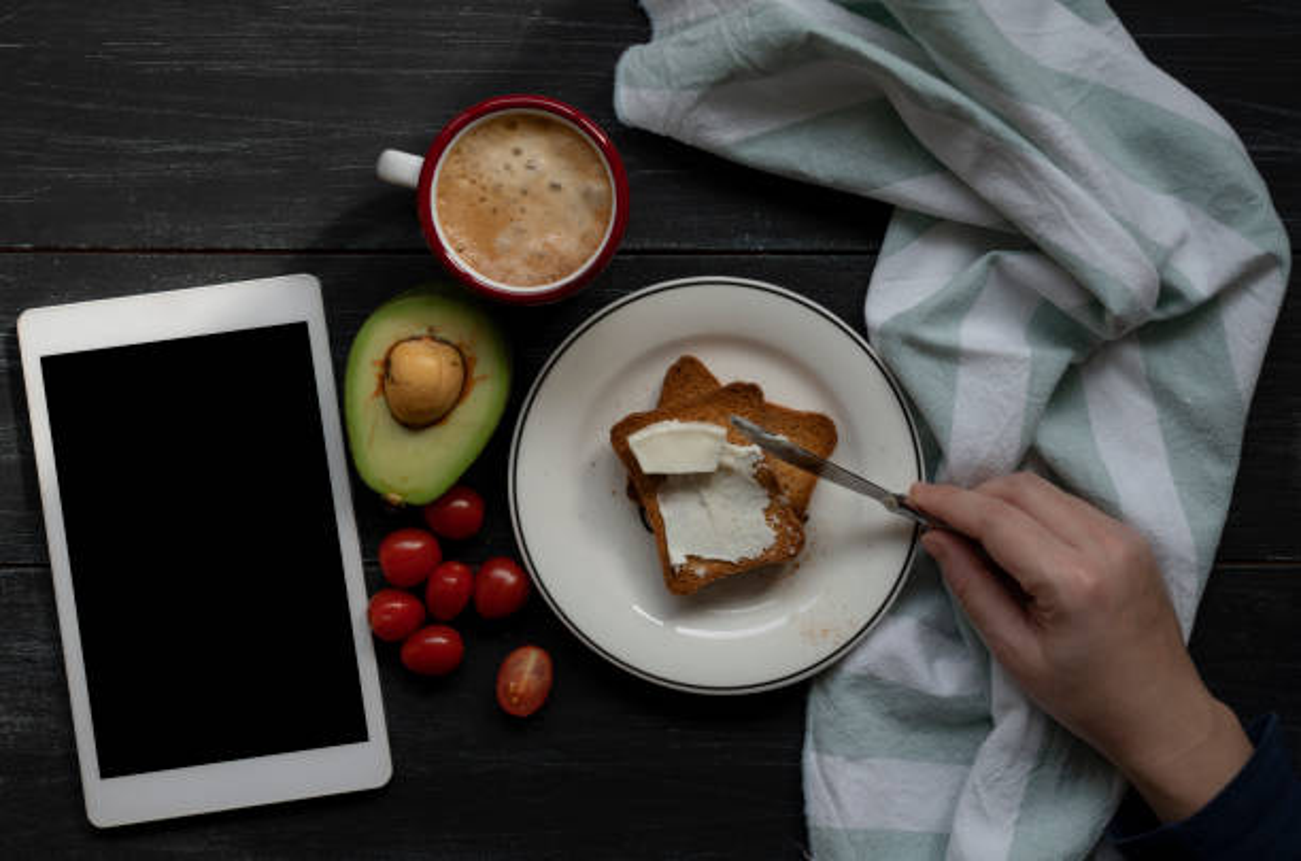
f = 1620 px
Q: For the white plate, is its width over 0.078 metres? (Y/N)
A: Y
Q: For the white tablet, is its width over 0.09 metres? (Y/N)
A: Y
Q: For the avocado half, is its width over 0.03 metres? (Y/N)
A: Y
